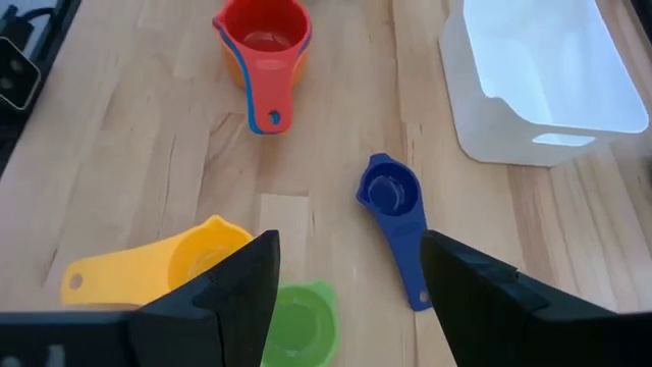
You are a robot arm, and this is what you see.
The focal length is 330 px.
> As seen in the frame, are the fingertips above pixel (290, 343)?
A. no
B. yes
B
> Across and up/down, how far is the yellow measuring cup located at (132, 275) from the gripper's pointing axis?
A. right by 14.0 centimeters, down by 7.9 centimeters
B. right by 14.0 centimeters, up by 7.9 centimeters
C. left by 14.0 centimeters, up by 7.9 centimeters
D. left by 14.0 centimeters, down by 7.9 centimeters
D
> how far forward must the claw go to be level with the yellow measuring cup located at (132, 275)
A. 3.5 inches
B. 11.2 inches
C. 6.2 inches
A
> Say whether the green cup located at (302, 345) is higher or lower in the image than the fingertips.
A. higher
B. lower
B
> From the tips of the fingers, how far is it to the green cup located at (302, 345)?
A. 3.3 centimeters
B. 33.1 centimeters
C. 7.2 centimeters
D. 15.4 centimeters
D
